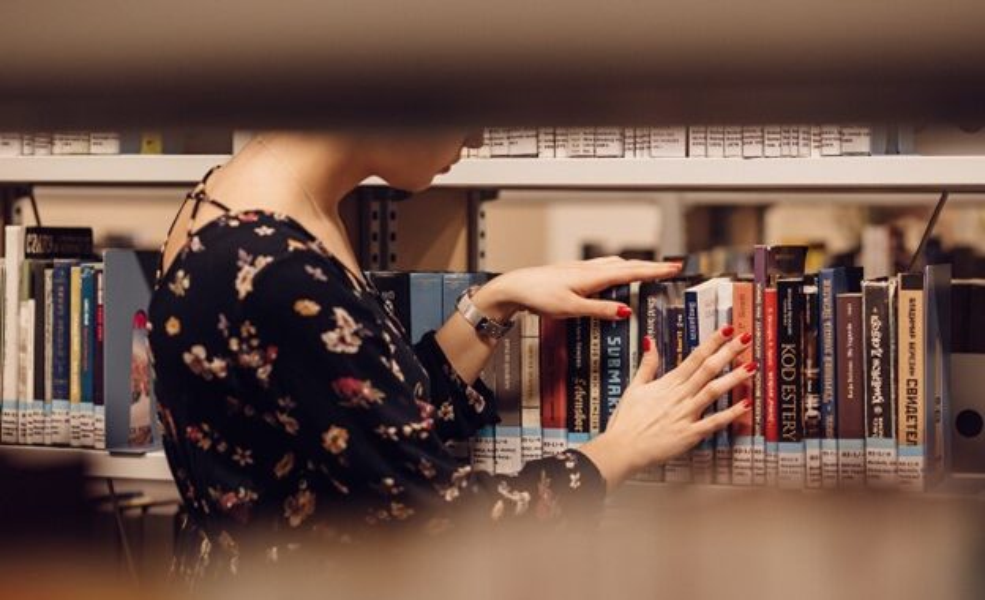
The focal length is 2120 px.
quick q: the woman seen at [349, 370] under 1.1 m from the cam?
No.
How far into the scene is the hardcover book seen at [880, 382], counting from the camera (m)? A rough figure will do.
~2.1 m.
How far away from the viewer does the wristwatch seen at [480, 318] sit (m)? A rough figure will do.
~2.1 m.
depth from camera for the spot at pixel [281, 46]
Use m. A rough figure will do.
~0.9 m.
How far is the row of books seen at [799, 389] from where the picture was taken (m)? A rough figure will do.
~2.1 m.
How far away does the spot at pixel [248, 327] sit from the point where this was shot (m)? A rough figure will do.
~1.7 m.
